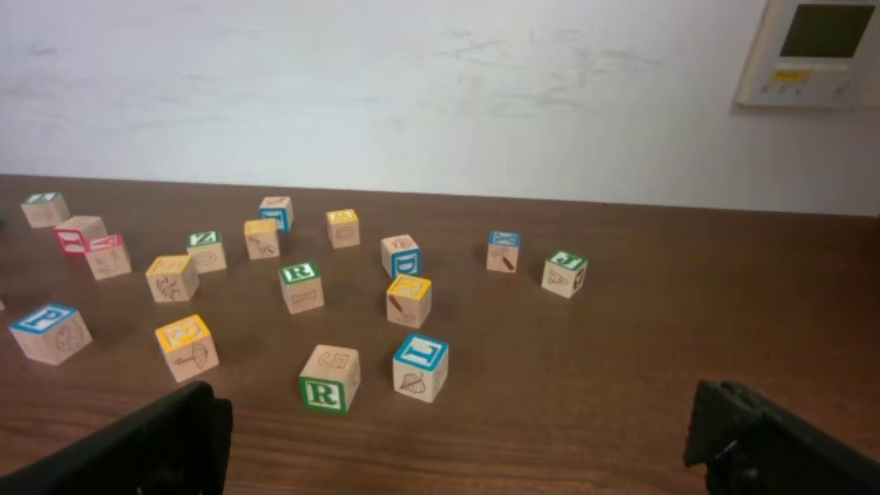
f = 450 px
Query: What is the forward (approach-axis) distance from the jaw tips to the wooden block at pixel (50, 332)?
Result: 7.6 in.
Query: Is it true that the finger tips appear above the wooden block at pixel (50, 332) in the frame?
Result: Nope.
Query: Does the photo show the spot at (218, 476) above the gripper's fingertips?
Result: Nope.
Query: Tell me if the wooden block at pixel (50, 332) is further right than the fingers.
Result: Nope.
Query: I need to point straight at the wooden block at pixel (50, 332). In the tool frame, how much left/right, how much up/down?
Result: 11.1 in left; 4.7 in down.
